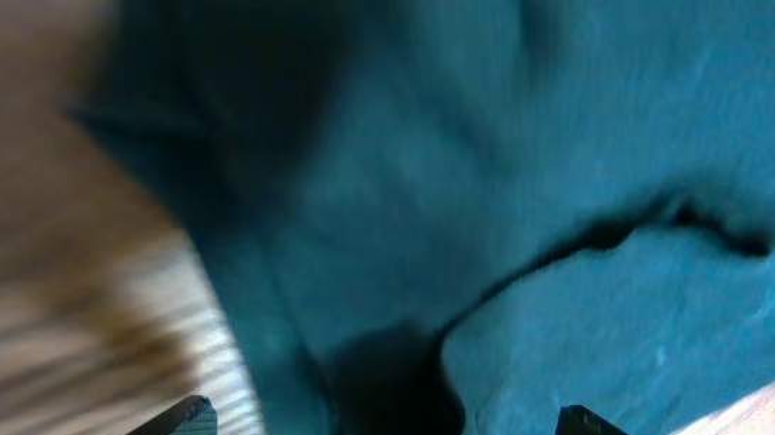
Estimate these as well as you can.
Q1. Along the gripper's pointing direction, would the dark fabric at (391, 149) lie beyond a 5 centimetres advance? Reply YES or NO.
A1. NO.

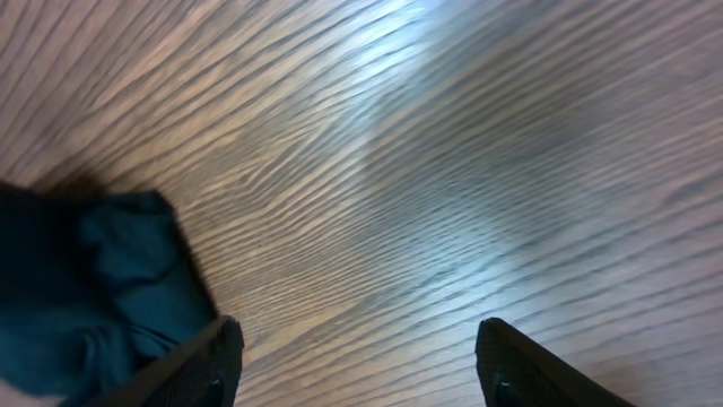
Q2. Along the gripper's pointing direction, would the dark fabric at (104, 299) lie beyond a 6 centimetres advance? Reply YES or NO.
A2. YES.

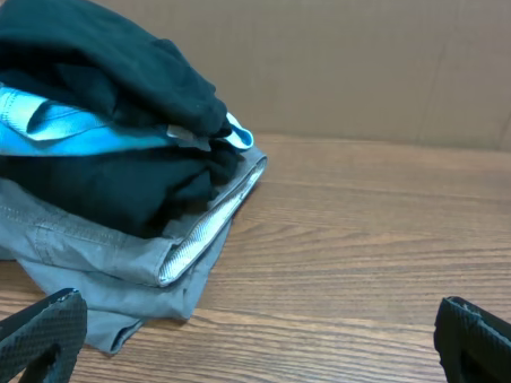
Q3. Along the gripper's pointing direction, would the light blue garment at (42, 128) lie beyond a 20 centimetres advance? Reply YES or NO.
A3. NO.

